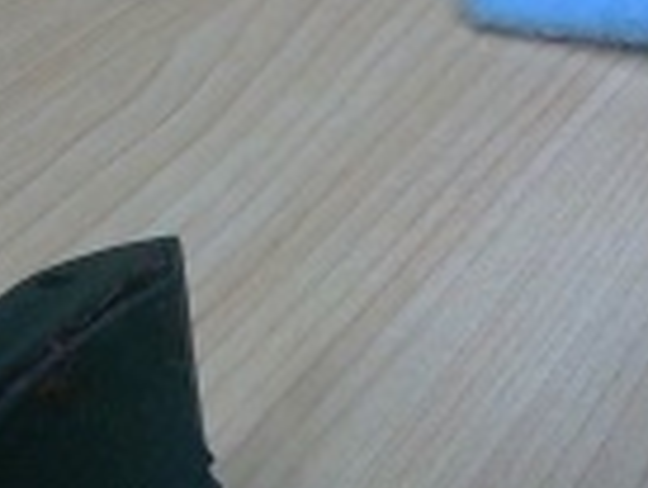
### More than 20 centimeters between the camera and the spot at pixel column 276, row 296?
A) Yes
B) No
B

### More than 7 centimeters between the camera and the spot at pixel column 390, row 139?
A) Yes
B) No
A

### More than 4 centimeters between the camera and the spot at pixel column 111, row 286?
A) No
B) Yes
B

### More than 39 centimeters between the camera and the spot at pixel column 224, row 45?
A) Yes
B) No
B

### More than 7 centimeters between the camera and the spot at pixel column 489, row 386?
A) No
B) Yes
B

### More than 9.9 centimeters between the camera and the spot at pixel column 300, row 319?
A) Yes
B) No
A

